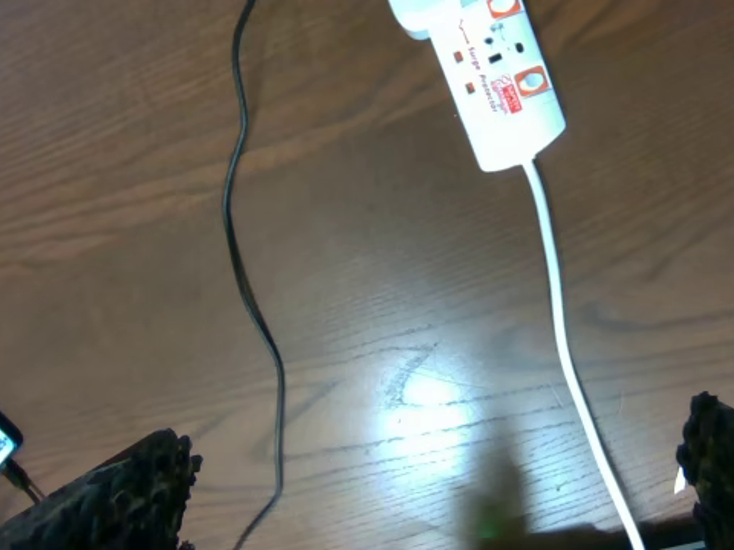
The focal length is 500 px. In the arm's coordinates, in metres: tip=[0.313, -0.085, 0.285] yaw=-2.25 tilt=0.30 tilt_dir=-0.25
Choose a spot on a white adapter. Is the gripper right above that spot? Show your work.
White adapter: pixel (476, 29)
Where the gripper would land: (466, 258)
Gap right in the image: about 0.003 m
Gap up in the image: about 0.157 m
Image right, in the arm's axes = (cos(yaw), sin(yaw)) = (cos(-2.25), sin(-2.25)) = (-0.628, -0.778)
Image up, in the arm's axes = (-sin(yaw), cos(yaw)) = (0.778, -0.628)
Move = gap right * image right + gap up * image up = 0.003 * (-0.628, -0.778) + 0.157 * (0.778, -0.628) = (0.120, -0.101) m
New position = tip + move = (0.313, -0.085) + (0.120, -0.101) = (0.433, -0.186) m
Distance to move = sqrt(0.120^2 + (-0.101)^2) = 0.157 m
Lined up (within 0.02 m)? 0.157 >= 0.02, so no
